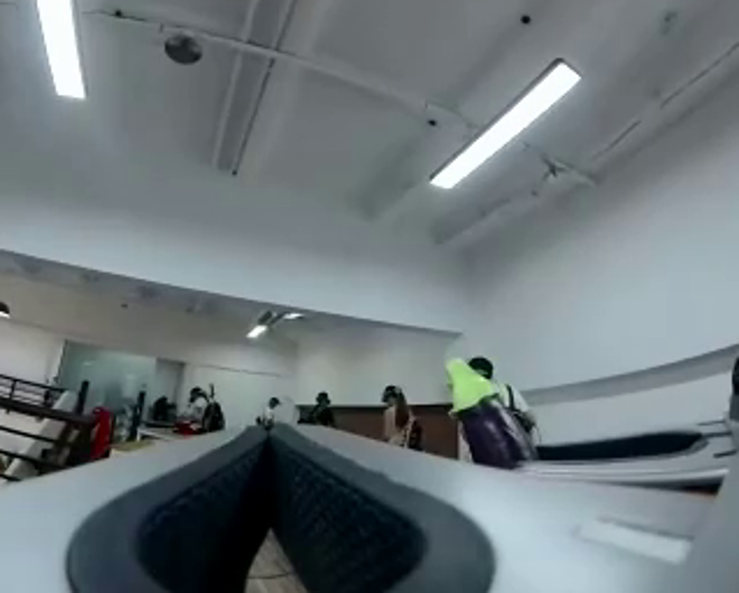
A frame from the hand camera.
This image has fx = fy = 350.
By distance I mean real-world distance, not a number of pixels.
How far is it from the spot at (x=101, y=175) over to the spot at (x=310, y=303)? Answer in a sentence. In the real scene, the spot at (x=101, y=175) and the spot at (x=310, y=303) are separated by 2.40 meters, point to point.
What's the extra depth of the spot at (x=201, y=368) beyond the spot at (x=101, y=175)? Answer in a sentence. In this image, the spot at (x=201, y=368) is behind the spot at (x=101, y=175) by roughly 2.52 meters.
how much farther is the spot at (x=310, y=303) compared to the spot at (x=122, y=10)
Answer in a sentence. The spot at (x=310, y=303) is more remote from the camera than the spot at (x=122, y=10) by 1.71 meters.
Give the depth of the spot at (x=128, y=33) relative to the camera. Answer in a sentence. The estimated depth of the spot at (x=128, y=33) from the camera is 1.79 meters.
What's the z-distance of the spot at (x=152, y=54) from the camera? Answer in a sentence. The distance between the camera and the spot at (x=152, y=54) comes out to 2.00 meters.
